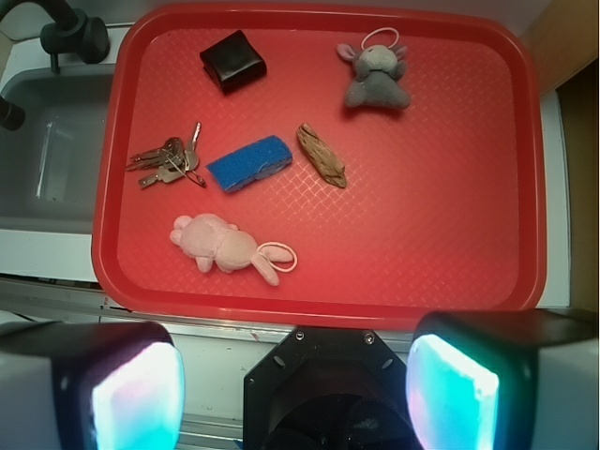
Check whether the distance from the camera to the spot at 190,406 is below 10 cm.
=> no
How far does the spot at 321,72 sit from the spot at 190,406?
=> I'd say 34.2 cm.
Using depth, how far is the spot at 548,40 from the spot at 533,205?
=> My estimate is 15.8 cm.
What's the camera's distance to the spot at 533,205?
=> It's 27.5 cm away.
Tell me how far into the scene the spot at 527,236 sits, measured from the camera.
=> Somewhere near 27.7 cm.
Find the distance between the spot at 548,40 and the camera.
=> Maybe 25.7 cm.
